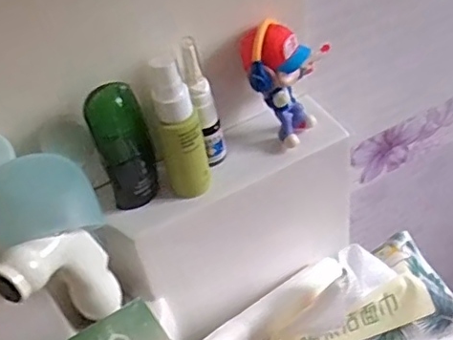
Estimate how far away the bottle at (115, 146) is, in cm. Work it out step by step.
Opposite edges: (102, 84), (146, 204)
Physical span ≈ 8.2 cm
Span in pixels = √((146 − 102)² + (204 − 84)²) = 128 px
Focal length ≈ 570 px
Depth = focal length × physical span / span in pixels = 570 × 8.2 / 128 = 36.5 cm
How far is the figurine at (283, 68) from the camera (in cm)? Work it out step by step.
Opposite edges: (284, 25), (285, 146)
Physical span ≈ 8.6 cm
Span in pixels = √((285 − 284)² + (146 − 25)²) = 121 px
Depth = focal length × physical span / span in pixels = 570 × 8.6 / 121 = 40.5 cm
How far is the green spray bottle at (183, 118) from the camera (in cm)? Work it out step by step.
Opposite edges: (162, 56), (192, 198)
Physical span ≈ 9.2 cm
Span in pixels = √((192 − 162)² + (198 − 56)²) = 145 px
Depth = focal length × physical span / span in pixels = 570 × 9.2 / 145 = 36.2 cm
